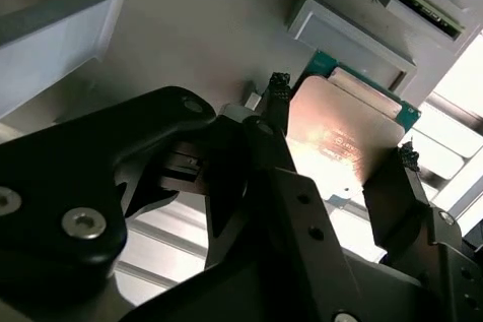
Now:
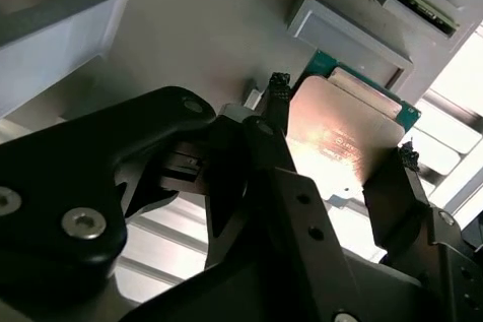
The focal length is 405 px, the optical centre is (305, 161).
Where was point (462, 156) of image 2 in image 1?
[465, 161]
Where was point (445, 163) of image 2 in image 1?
[449, 167]
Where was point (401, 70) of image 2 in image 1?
[404, 73]
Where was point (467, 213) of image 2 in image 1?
[471, 217]
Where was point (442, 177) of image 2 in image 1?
[446, 181]
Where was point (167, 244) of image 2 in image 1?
[166, 248]
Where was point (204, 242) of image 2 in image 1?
[203, 246]
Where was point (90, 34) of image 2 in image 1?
[85, 36]
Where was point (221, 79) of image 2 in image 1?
[220, 82]
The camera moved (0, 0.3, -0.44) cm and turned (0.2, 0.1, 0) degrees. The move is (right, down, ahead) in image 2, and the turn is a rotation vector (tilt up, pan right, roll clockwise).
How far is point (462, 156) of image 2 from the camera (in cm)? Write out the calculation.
In image 1: (465, 161)
Lens distortion: small
With the camera's turn undone = (465, 161) rotated by (-0.2, -0.1, 0) degrees = (464, 162)
Shift in y = 162 - 156 = 6 px, too small to triangulate
Depth ≈ 23.0 cm
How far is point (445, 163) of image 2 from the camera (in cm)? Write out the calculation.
In image 1: (449, 167)
Lens distortion: small
With the camera's turn undone = (449, 167) rotated by (-0.2, -0.1, 0) degrees = (448, 168)
Shift in y = 168 - 163 = 5 px, too small to triangulate
Depth ≈ 23.1 cm
